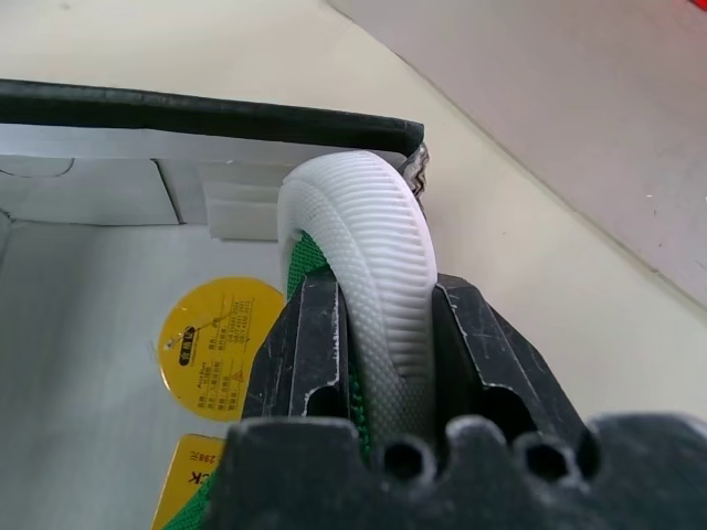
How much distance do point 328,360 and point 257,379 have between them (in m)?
0.011

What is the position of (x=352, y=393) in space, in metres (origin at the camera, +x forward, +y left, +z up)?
(0.068, -0.001, -0.020)

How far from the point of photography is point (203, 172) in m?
0.115

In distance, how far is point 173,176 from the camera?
0.120 meters

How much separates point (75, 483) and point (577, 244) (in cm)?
18.0

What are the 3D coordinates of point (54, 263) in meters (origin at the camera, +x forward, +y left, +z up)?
(0.141, 0.096, 0.001)

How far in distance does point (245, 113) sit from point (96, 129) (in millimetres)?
35

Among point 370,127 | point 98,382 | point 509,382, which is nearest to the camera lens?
point 509,382

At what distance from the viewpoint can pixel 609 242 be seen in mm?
166

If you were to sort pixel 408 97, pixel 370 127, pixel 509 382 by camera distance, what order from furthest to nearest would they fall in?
pixel 408 97 → pixel 370 127 → pixel 509 382

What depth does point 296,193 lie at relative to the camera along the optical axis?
9.6 centimetres

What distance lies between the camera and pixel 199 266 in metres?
0.146

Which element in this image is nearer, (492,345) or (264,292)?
(492,345)

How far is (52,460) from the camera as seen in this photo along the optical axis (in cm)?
11.9

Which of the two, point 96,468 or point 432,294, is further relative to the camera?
point 96,468

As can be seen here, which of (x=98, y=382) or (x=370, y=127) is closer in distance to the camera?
(x=370, y=127)

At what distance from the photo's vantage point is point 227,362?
112mm

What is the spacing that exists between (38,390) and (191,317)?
2.07 inches

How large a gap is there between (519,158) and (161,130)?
13.7 cm

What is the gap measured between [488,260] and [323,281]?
0.322 ft

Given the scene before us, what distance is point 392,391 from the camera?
0.070 m

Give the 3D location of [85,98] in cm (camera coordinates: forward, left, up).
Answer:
(9.1, 5.6, 3.5)

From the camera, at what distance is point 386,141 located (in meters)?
0.095
